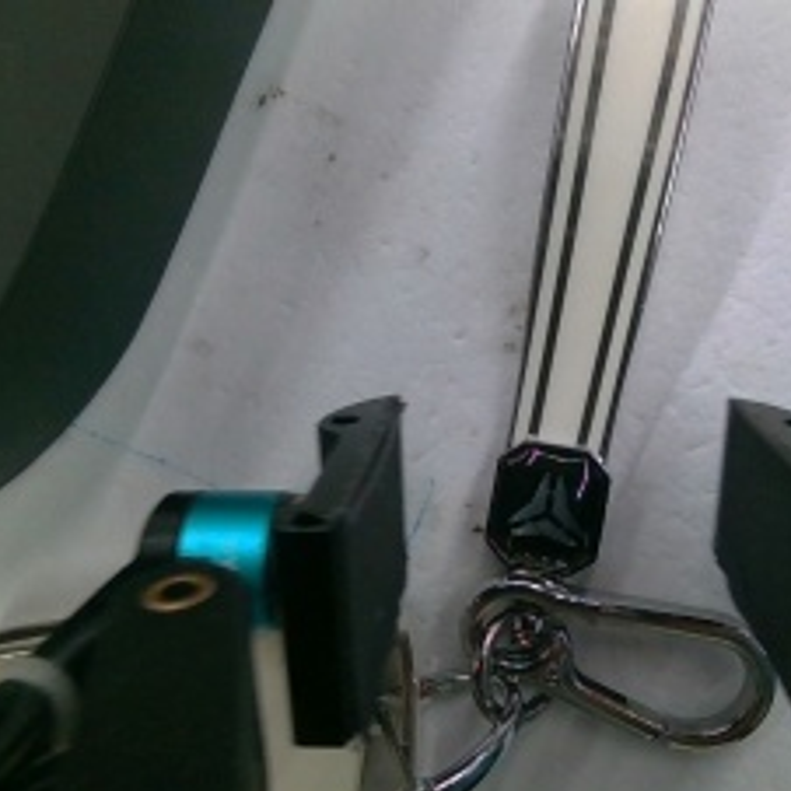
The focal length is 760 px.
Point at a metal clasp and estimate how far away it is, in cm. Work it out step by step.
Location: (519, 638)
Endpoints: (609, 718), (626, 600)
Apparent span = √((626 − 609)² + (718 − 600)²) = 119 px
Real span ≈ 1.8 cm
Depth = focal length × real span ÷ apparent span = 760 × 1.8 ÷ 119 = 11.5 cm
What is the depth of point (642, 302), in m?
0.106
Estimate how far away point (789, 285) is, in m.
0.113
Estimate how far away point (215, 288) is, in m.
0.118
